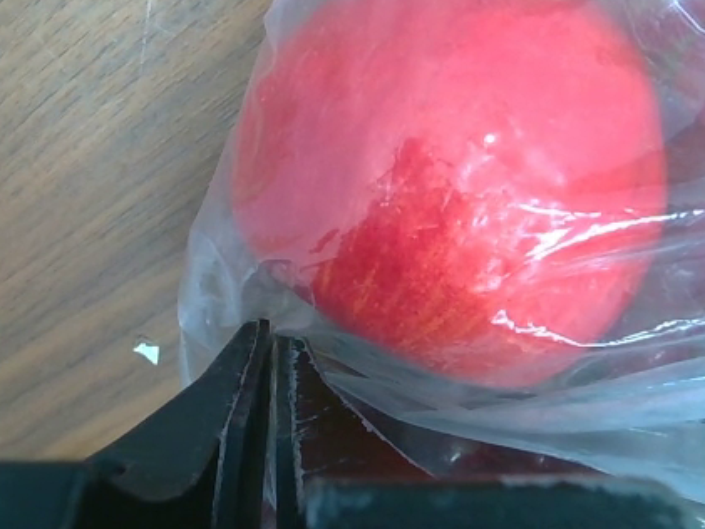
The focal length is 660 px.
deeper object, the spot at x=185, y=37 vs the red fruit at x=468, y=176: the spot at x=185, y=37
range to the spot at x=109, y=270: 17.3 centimetres
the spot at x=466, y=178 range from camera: 10.4 centimetres
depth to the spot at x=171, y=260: 17.3 centimetres
